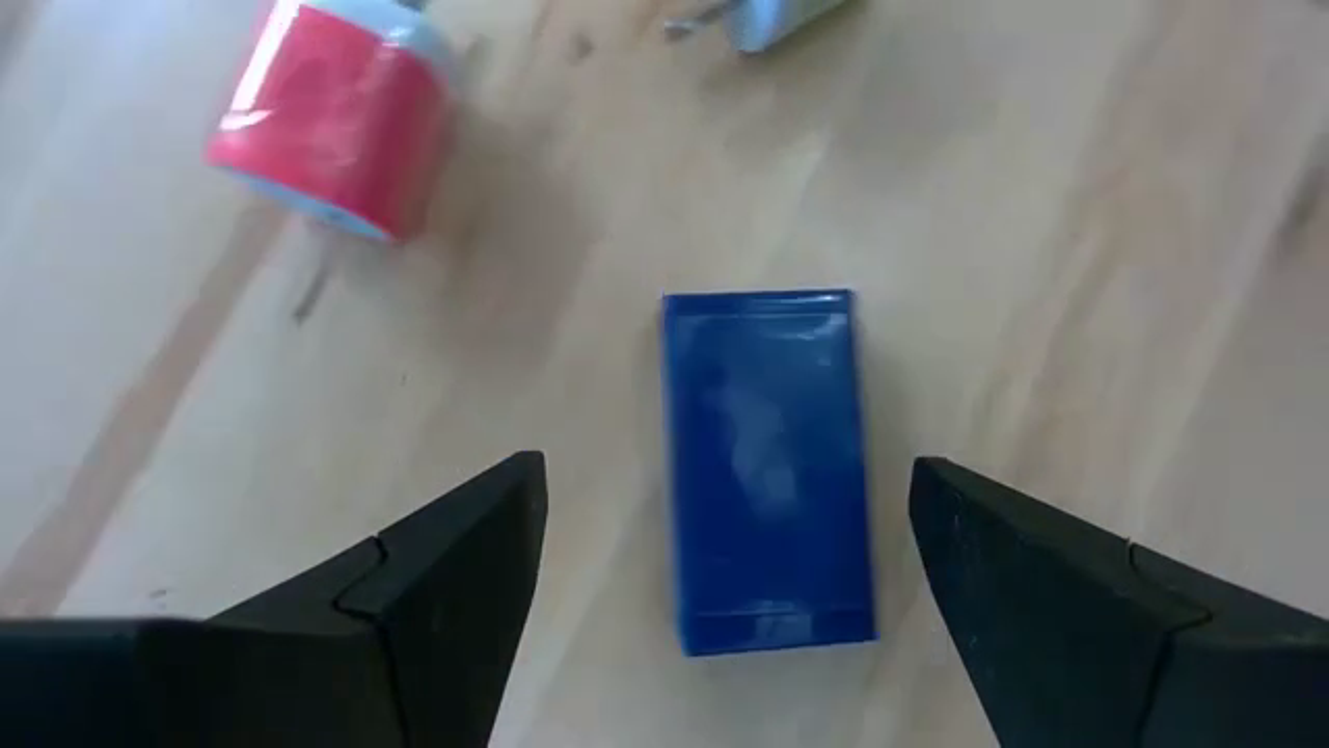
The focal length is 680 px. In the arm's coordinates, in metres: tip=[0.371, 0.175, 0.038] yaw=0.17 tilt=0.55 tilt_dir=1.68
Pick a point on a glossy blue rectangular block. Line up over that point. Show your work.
Glossy blue rectangular block: pixel (773, 564)
Where the gripper would land: (727, 497)
Gap right in the picture ≈ 0.007 m
Gap up in the picture ≈ -0.011 m
Picture right, in the arm's axes = (cos(yaw), sin(yaw)) = (cos(0.17), sin(0.17)) = (0.986, 0.169)
Picture up, in the arm's axes = (-sin(yaw), cos(yaw)) = (-0.169, 0.986)
Move = gap right × picture right + gap up × picture up = 0.007 × (0.986, 0.169) + (-0.011) × (-0.169, 0.986) = (0.009, -0.010) m
Target = tip + move = (0.371, 0.175) + (0.009, -0.010) = (0.380, 0.165) m
Length of the move = √(0.009² + (-0.010)²) = 0.013 m
Lined up to begin with (within 0.02 m)? 0.013 < 0.02, so yes
